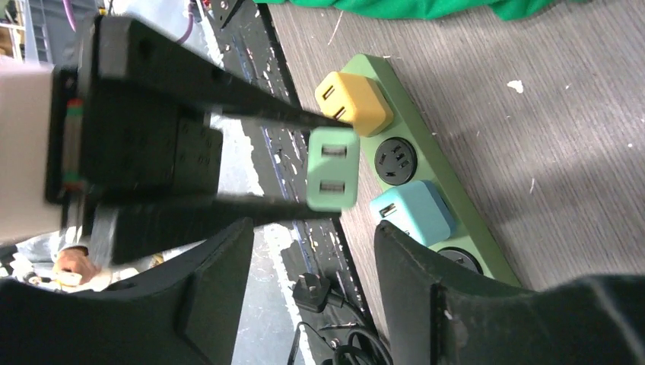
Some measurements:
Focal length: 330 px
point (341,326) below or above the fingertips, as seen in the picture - below
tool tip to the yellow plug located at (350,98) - 10 centimeters
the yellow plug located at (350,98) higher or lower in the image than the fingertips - higher
